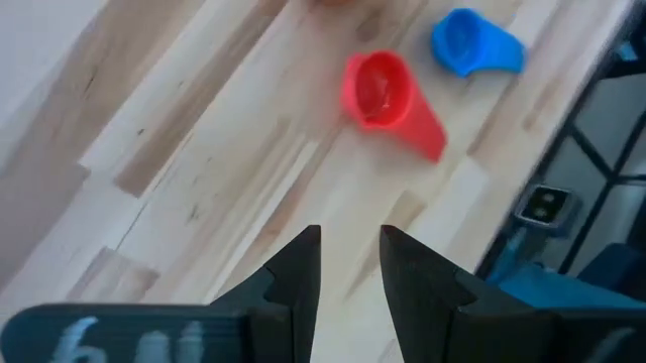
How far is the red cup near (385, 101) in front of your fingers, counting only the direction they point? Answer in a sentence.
The forward offset of the red cup near (385, 101) from the gripper's fingertips along the gripper's axis is 19.5 cm.
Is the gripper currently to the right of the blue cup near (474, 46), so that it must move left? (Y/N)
N
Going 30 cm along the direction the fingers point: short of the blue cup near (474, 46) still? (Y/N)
N
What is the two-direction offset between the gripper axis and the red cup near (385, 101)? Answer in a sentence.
For the TCP to aim directly at the red cup near (385, 101), the required in-plane correction is 4.1 cm to the right and 2.6 cm up.
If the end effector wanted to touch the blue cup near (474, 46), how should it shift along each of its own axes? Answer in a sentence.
Measured from the fingertips in gripper coordinates, the blue cup near (474, 46) lies 13.0 cm to the right, 7.3 cm up and 23.6 cm forward.
